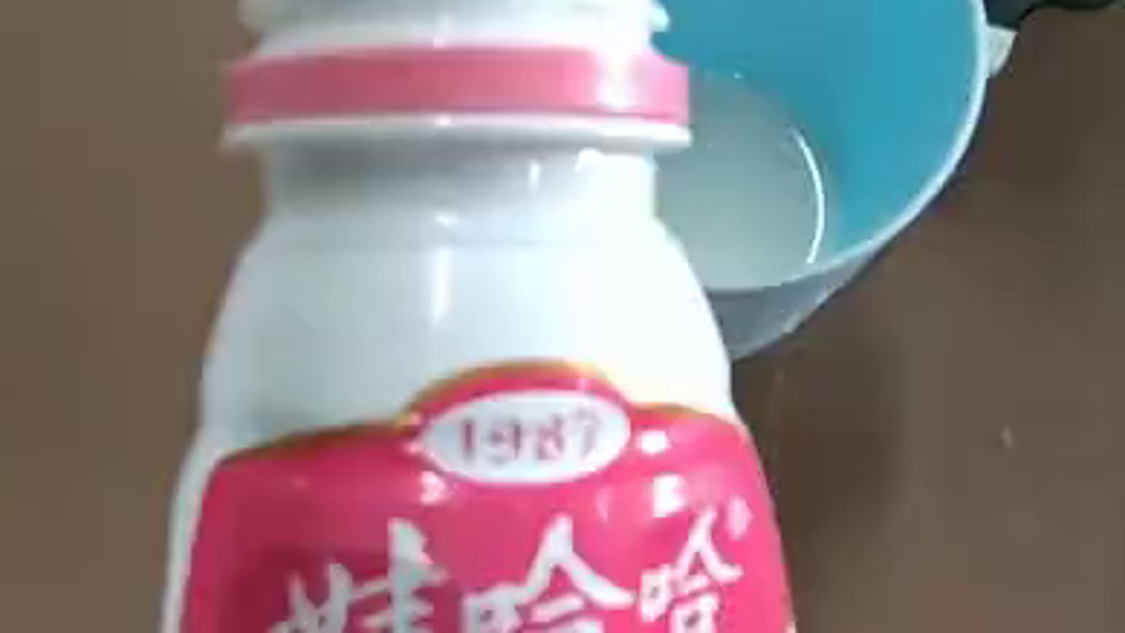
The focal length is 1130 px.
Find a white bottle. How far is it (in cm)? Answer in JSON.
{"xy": [467, 573], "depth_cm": 7.3}
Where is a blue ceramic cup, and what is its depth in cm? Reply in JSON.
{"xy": [814, 13], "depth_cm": 19.9}
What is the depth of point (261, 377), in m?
0.081
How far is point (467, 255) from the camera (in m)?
0.079
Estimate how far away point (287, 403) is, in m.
0.080
